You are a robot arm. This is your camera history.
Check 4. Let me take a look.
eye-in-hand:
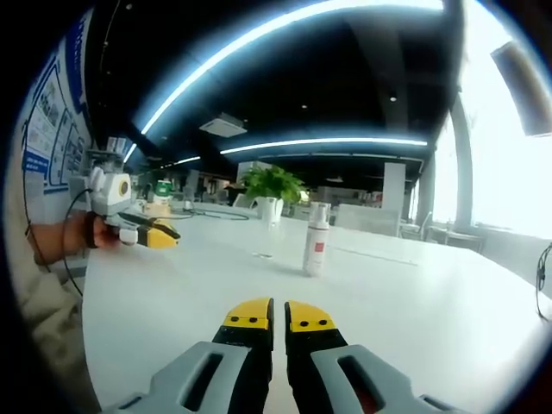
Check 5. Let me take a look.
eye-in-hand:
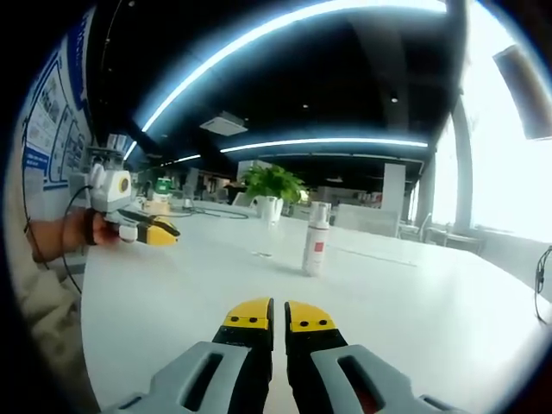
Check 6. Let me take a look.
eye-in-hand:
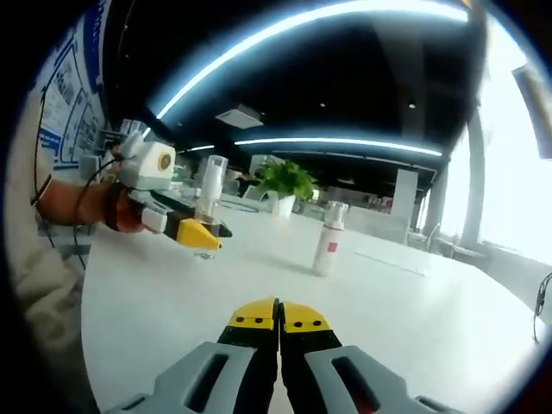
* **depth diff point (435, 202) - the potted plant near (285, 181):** 8.3 feet
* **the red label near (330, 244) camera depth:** 0.9 feet
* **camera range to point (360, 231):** 3.7 feet
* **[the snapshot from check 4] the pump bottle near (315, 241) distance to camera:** 0.9 feet
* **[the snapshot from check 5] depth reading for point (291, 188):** 3.2 feet
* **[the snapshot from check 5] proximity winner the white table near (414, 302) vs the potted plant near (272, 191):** The white table
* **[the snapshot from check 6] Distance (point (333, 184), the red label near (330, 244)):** 16.8 feet
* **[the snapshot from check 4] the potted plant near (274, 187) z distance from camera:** 3.1 feet
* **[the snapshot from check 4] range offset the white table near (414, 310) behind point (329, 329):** 0.3 feet
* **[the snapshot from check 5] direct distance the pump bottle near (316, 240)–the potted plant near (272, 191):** 2.3 feet
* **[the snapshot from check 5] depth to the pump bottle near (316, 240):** 0.9 feet
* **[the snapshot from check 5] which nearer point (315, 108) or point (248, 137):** Point (315, 108)
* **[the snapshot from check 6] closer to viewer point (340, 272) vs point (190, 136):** Point (340, 272)
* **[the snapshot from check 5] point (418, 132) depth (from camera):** 8.6 feet
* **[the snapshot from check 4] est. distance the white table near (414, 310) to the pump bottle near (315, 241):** 0.6 feet
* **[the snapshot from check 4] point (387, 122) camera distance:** 8.8 feet
